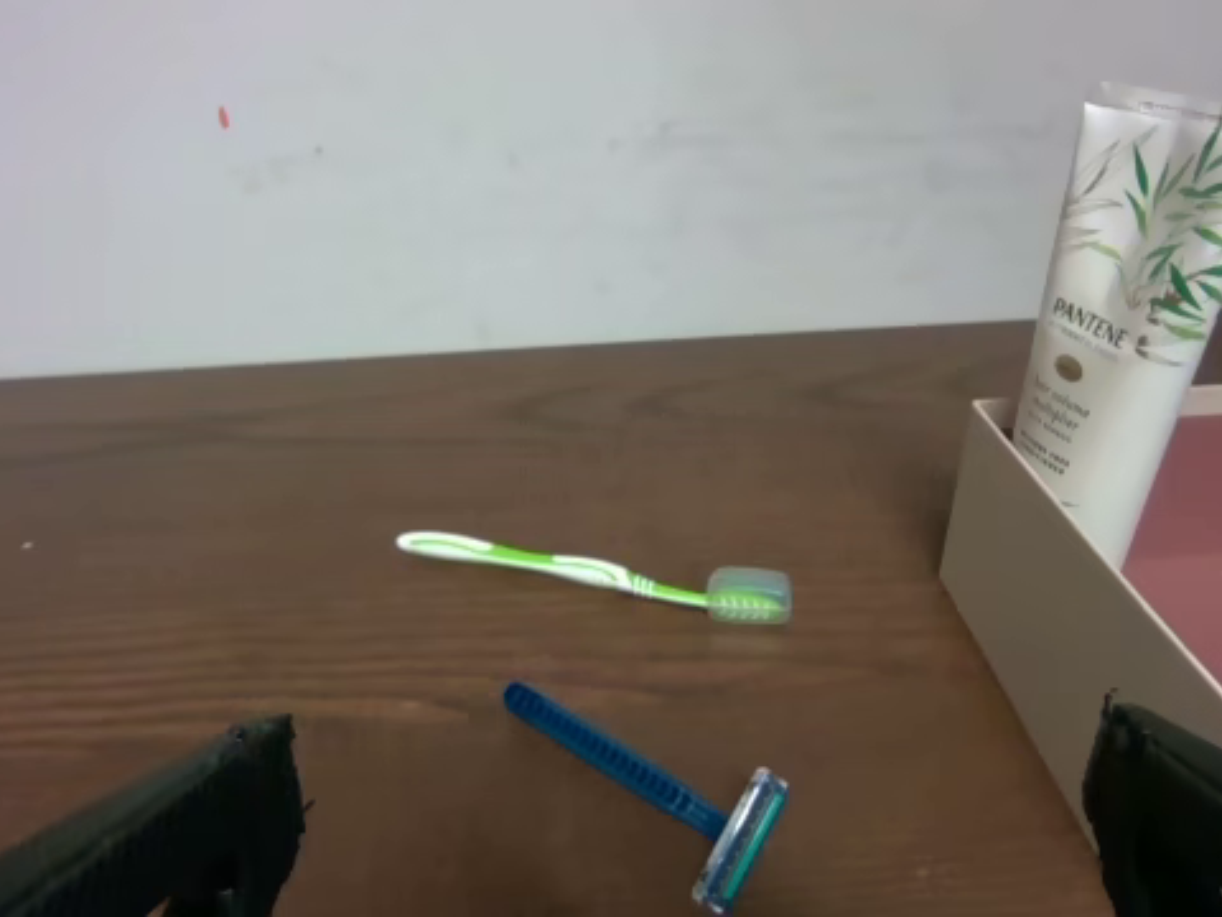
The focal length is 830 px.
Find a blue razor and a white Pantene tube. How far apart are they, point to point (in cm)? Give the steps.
Blue razor: at (737, 831), depth ≈ 25.8 cm
White Pantene tube: at (1177, 154), depth ≈ 25.4 cm
Gap in the image plane ≈ 25.2 cm
Depth gap = 25.8 - 25.4 = 0.4 cm
Total distance = √(gap in the image plane² + depth gap²) = √(25.2² + 0.4²) = 25.2 cm
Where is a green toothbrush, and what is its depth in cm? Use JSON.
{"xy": [749, 594], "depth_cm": 35.5}
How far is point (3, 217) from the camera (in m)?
0.52
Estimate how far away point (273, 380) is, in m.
0.57
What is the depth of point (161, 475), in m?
0.46
